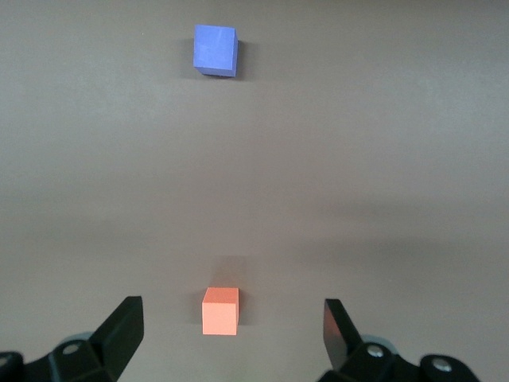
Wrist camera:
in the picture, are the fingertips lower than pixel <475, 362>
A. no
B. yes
A.
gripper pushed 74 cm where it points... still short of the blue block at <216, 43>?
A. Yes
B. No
B.
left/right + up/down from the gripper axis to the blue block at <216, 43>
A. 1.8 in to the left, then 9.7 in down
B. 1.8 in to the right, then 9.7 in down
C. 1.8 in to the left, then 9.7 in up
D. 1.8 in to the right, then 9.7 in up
C.
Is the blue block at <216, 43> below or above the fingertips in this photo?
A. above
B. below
A.
